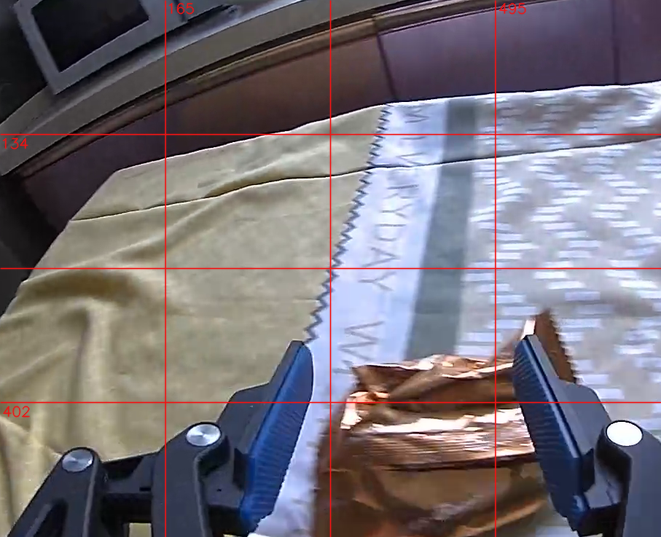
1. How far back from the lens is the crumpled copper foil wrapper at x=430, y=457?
Maybe 138 millimeters.
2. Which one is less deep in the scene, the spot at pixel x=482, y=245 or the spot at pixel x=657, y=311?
The nearer one is the spot at pixel x=657, y=311.
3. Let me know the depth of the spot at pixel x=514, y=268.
201 millimeters, roughly.
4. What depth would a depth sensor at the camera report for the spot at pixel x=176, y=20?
It's 690 millimeters away.
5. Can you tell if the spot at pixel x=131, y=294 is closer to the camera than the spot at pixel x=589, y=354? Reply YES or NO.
NO
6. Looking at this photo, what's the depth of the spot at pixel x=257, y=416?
It's roughly 89 millimeters from the lens.
